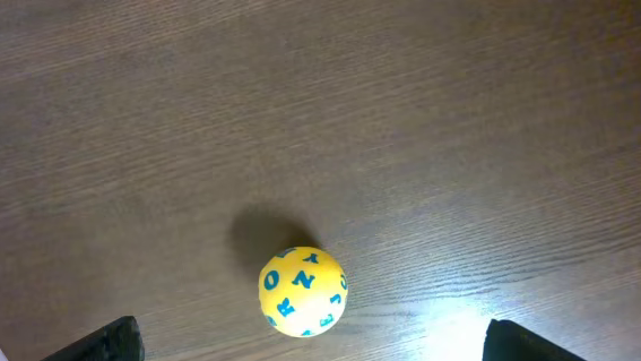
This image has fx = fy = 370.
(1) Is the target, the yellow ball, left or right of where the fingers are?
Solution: For the yellow ball, it's left.
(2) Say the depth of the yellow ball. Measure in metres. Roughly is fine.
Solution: Its depth is about 0.25 meters.
